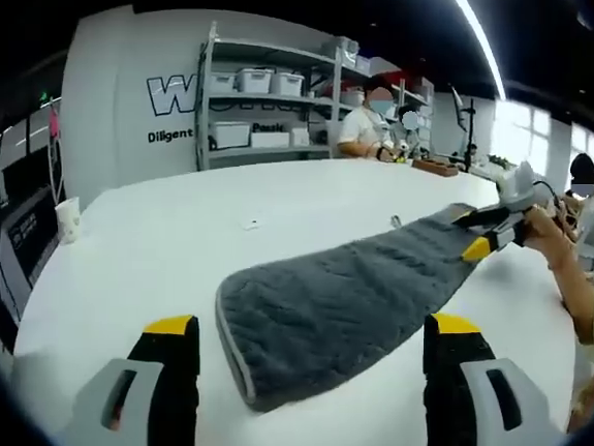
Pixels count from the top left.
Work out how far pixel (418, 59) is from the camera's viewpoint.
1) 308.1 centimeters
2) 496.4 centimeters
1) 308.1 centimeters
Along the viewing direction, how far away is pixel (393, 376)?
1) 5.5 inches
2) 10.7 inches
1) 5.5 inches
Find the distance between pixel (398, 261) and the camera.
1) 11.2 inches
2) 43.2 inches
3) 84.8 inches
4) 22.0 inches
1) 11.2 inches
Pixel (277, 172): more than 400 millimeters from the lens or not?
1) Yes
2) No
1) Yes
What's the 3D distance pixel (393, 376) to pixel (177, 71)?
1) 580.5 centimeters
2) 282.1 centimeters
2) 282.1 centimeters
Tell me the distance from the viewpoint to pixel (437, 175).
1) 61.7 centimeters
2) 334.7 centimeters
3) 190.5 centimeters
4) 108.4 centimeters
4) 108.4 centimeters
